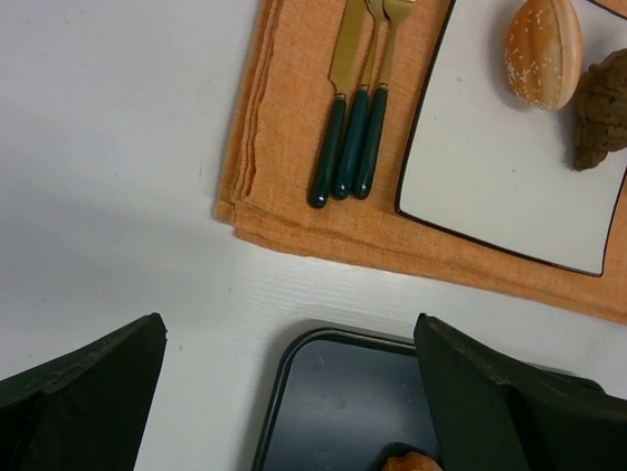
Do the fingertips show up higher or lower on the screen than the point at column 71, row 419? Higher
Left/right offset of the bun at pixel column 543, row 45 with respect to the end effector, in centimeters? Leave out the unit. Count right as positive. 17.6
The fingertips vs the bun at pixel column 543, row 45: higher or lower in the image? Lower
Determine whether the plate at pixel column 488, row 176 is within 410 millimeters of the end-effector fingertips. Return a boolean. True
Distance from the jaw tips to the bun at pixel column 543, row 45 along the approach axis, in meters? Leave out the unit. 0.237
